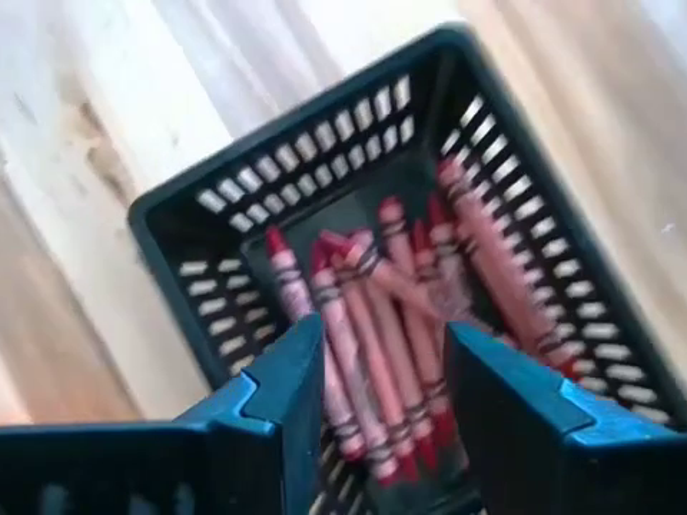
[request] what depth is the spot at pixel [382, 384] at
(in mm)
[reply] 165 mm.
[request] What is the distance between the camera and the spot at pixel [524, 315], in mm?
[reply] 160 mm.
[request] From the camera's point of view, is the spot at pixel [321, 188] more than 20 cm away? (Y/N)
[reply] N.
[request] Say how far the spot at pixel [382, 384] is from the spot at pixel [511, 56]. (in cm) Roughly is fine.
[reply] 14 cm.
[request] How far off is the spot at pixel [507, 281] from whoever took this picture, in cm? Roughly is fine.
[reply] 16 cm.
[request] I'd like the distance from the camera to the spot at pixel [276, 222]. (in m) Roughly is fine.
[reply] 0.18 m.
